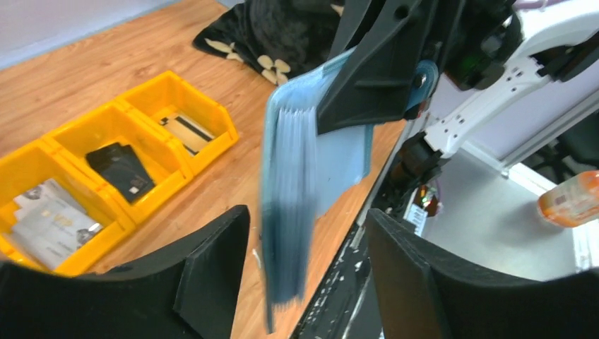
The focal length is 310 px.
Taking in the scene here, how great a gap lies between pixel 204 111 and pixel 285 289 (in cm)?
50.2

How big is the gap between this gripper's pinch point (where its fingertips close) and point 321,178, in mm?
37

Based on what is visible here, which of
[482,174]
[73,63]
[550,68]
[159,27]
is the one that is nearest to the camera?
[550,68]

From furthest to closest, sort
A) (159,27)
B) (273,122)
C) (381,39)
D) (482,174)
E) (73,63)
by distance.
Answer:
(482,174) > (159,27) > (73,63) > (381,39) > (273,122)

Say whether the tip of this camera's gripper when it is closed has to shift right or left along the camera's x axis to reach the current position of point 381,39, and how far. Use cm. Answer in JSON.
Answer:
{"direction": "right", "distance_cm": 4.2}

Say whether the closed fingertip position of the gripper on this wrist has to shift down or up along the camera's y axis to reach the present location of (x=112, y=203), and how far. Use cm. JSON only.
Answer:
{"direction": "down", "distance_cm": 2.4}

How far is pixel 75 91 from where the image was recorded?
1.909 ft

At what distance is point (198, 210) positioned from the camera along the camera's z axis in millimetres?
522

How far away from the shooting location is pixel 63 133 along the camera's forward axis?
0.452 m

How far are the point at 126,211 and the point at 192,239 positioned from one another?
40.3 cm

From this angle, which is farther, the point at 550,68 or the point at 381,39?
the point at 550,68

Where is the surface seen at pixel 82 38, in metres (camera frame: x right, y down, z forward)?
(-0.489, -0.294, 0.661)

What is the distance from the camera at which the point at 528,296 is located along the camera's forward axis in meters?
0.044

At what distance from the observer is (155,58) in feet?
2.261

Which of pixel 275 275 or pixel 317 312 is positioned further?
pixel 317 312

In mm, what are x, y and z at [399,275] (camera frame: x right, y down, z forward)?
(29, 31, 92)

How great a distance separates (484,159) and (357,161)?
0.773m

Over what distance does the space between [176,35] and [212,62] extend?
4.84 inches

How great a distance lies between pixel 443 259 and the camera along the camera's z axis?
0.085 metres

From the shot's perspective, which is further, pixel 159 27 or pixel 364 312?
pixel 159 27

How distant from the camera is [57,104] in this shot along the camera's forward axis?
55.7 cm

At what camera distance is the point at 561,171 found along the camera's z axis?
2.153 metres

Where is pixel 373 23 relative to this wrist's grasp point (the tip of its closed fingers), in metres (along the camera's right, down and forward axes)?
(0.041, -0.106, 0.029)

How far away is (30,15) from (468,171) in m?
1.016

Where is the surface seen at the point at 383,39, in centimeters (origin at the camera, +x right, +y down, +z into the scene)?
(4.2, -7.1, 16.2)

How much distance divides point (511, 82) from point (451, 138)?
12.2cm

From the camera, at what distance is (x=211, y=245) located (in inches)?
3.93
